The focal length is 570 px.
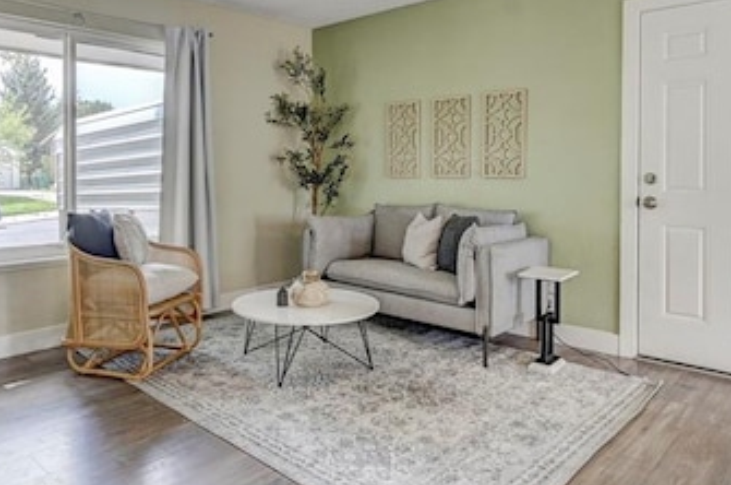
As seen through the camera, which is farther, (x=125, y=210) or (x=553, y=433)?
(x=125, y=210)

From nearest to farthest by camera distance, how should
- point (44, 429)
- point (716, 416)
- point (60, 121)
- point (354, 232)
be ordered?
point (44, 429), point (716, 416), point (60, 121), point (354, 232)

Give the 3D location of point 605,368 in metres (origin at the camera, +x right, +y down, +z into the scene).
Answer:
(1.36, 0.71, 3.57)

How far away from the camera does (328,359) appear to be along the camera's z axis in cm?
348

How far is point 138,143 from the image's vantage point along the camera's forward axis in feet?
13.5

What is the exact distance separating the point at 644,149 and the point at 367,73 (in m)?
2.32

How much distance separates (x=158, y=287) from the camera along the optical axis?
3245 mm

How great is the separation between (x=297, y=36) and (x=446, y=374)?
3441 millimetres

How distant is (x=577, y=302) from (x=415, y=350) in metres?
1.15

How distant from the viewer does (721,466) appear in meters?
2.48

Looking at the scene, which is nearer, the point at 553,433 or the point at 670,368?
the point at 553,433

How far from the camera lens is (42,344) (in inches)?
141

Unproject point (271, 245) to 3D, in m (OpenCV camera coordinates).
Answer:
(-0.88, 0.02, 5.12)

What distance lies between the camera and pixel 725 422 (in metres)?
2.90

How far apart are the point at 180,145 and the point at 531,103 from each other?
8.36 feet

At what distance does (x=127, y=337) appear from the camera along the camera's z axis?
3.18 metres

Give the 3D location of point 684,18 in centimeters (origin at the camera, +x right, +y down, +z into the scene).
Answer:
(182, -131, 346)

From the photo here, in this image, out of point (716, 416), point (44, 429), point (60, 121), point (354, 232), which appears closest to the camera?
point (44, 429)

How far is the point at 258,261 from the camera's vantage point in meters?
5.01

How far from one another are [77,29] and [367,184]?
2.64 meters

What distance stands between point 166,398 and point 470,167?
2.75 metres

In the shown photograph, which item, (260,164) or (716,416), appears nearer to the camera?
(716,416)

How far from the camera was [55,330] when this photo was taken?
365 centimetres
